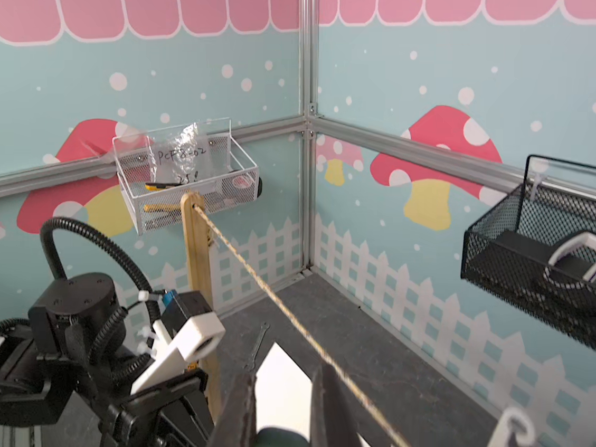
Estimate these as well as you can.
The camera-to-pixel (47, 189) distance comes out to 0.626 metres.
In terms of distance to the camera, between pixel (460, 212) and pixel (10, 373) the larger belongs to pixel (460, 212).
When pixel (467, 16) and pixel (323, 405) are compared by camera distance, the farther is pixel (467, 16).
